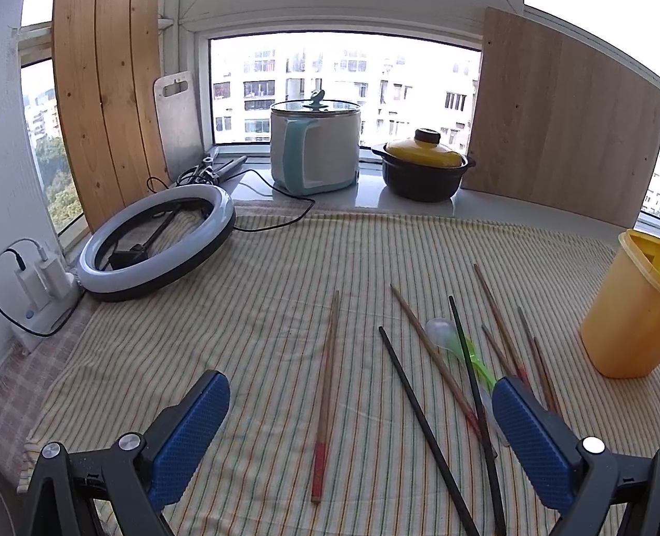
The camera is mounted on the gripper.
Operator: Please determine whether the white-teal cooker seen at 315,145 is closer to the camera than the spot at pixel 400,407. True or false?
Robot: false
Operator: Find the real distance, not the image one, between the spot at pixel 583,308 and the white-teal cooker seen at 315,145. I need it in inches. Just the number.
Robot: 18.6
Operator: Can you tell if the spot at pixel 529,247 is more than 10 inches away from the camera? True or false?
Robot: true
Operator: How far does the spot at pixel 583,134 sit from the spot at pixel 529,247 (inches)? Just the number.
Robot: 14.0
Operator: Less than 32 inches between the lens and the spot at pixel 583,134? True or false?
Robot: true
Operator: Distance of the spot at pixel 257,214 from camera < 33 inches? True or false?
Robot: true
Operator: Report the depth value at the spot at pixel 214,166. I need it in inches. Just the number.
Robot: 26.5
